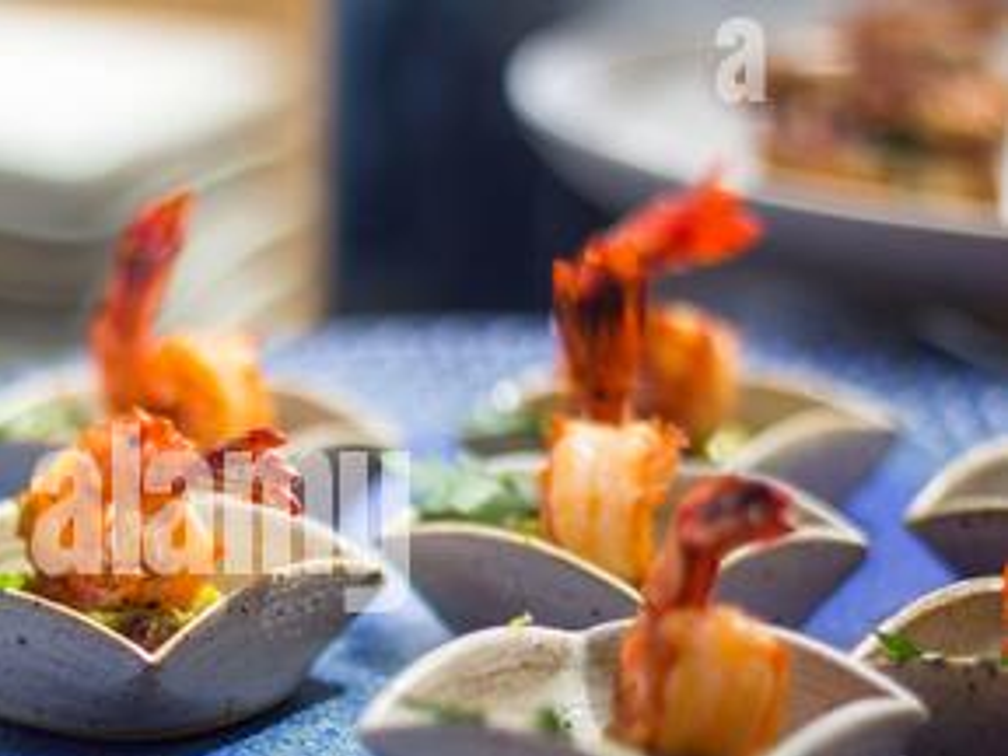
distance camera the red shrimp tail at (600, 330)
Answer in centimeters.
73.7
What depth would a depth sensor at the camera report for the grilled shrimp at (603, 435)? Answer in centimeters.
71.3
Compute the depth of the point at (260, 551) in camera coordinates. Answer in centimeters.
70.2
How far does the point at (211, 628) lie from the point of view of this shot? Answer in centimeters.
66.7
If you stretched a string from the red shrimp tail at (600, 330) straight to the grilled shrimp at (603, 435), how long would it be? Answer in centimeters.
3.2
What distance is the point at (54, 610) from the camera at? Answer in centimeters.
66.6
